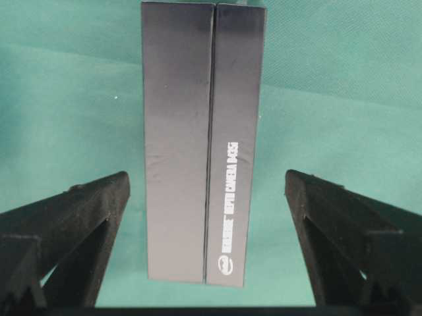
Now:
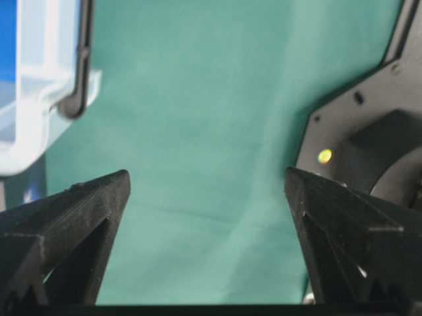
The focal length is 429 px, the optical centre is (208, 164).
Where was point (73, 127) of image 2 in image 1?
out of view
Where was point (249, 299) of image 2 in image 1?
out of view
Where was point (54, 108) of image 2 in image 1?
out of view
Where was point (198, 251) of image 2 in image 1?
out of view
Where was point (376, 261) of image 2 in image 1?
on the gripper
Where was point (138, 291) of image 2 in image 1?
hidden
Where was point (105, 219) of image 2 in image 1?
on the gripper
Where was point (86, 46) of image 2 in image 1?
out of view
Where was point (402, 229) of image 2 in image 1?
on the gripper
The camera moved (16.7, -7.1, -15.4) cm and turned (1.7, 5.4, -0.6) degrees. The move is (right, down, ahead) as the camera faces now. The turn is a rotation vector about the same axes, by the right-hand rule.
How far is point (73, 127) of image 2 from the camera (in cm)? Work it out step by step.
Same point in image 1: out of view, so can't triangulate
Estimated depth ≈ 41.2 cm
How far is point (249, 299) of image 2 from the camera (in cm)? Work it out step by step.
Same point in image 1: out of view, so can't triangulate
Estimated depth ≈ 47.9 cm
